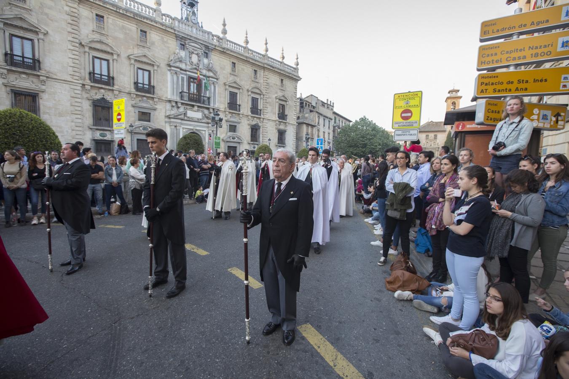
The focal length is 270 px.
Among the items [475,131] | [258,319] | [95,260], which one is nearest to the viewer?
[258,319]

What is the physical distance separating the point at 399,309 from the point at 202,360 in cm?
243

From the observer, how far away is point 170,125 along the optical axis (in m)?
27.3

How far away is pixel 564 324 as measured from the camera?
8.72ft

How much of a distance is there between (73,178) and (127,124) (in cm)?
2273

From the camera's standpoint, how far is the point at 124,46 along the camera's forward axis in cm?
2391

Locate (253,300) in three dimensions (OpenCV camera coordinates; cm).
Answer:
(-41, 147, 355)

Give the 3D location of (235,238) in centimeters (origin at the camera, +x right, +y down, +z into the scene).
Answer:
(-113, 113, 625)

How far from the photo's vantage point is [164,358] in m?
2.51

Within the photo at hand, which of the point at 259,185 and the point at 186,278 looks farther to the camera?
the point at 259,185

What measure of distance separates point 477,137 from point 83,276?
14.0 meters

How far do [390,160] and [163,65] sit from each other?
27.8m

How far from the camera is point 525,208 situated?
3209 millimetres

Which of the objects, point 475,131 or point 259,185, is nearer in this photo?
point 259,185

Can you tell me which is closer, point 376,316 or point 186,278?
point 376,316

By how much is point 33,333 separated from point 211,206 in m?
5.51

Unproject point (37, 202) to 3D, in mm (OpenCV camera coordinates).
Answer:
(-6661, 346, 7258)

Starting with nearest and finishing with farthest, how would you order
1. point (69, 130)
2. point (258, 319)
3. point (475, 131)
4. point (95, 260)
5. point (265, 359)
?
point (265, 359), point (258, 319), point (95, 260), point (475, 131), point (69, 130)

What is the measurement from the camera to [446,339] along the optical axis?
8.61 feet

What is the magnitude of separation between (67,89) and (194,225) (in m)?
21.4

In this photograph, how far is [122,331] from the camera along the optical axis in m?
2.90

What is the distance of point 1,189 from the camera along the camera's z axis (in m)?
7.47

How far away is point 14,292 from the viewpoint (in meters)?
2.18
